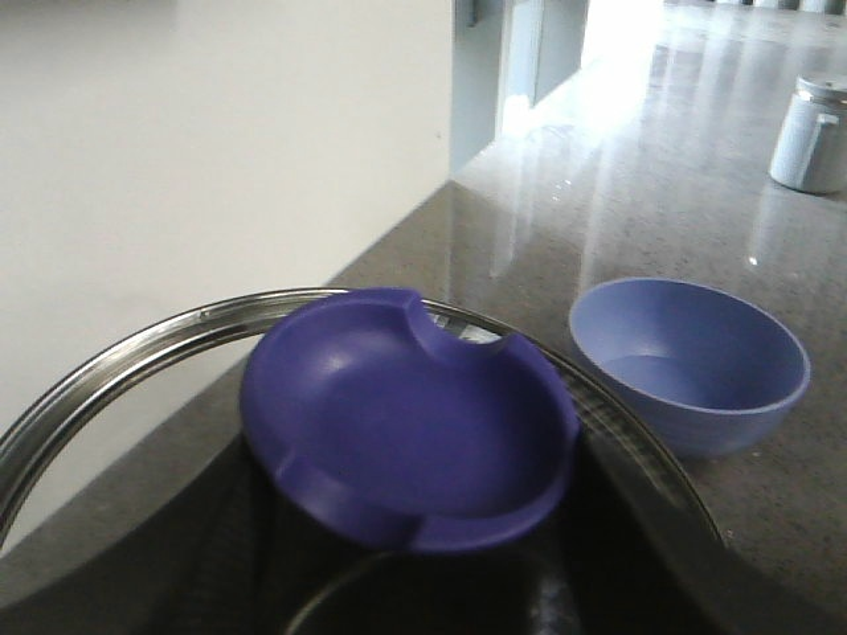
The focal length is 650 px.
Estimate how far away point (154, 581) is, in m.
0.068
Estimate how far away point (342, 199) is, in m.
0.585
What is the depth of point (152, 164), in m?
0.383
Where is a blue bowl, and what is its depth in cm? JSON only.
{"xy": [698, 360], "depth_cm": 49.3}
